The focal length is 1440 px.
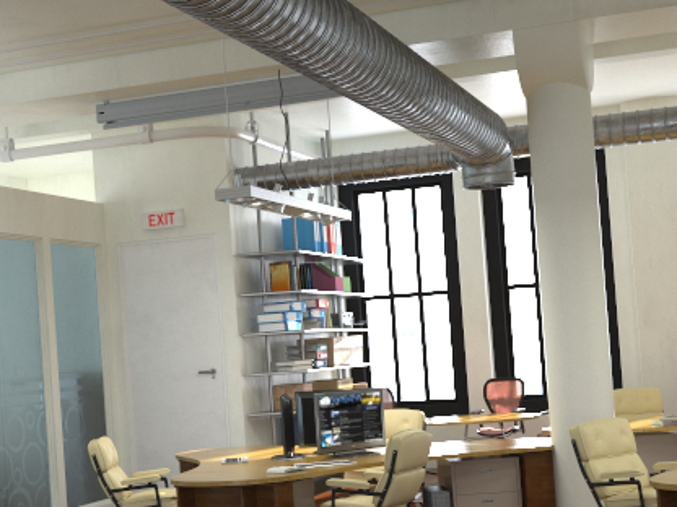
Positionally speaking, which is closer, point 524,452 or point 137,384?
point 524,452

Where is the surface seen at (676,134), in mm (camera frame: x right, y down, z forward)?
(3192, -1133, 14476)

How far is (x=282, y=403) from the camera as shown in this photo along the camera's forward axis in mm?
12143

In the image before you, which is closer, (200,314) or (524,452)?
(524,452)

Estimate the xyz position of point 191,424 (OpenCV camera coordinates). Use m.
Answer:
(-1.66, 1.93, 16.11)

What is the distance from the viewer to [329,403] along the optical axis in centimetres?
1213

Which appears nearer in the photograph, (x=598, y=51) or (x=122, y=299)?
(x=598, y=51)

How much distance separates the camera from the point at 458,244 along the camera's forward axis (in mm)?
19128

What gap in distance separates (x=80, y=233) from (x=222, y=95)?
134 inches

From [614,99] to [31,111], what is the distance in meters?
7.69

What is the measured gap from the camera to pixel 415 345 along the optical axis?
2518cm

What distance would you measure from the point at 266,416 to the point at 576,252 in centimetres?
563

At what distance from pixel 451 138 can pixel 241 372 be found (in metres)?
4.78

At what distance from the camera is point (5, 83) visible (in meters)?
13.3

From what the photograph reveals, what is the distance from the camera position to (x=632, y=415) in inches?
628

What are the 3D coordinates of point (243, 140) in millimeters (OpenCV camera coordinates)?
(-1067, -1244, 15994)

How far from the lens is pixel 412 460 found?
35.2 feet

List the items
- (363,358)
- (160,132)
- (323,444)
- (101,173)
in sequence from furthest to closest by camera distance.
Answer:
(363,358)
(101,173)
(160,132)
(323,444)

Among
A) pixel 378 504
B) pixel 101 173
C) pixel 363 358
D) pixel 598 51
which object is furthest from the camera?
pixel 363 358

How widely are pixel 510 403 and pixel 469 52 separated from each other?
6437mm

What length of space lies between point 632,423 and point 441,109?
463 cm

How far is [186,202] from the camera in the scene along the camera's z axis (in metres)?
16.2

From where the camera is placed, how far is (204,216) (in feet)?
53.0
